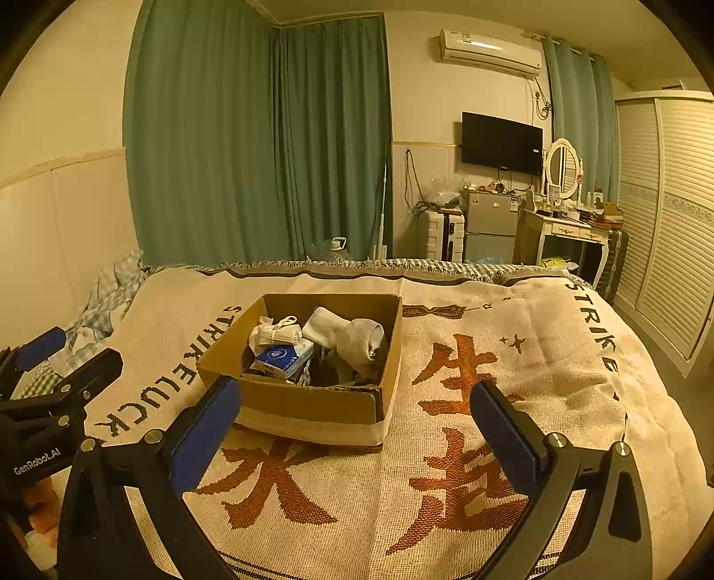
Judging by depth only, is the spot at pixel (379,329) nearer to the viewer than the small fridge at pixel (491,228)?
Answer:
yes
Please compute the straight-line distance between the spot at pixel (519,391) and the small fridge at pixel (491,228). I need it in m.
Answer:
1.694
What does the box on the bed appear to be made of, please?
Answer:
It appears to be made of cardboard.
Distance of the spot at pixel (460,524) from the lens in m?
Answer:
0.177
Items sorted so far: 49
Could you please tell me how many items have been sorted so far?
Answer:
49 items
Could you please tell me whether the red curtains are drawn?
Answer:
The curtains are green, and they look drawn.
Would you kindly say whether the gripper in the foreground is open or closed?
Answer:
It is open.
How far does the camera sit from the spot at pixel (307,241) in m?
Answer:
2.376
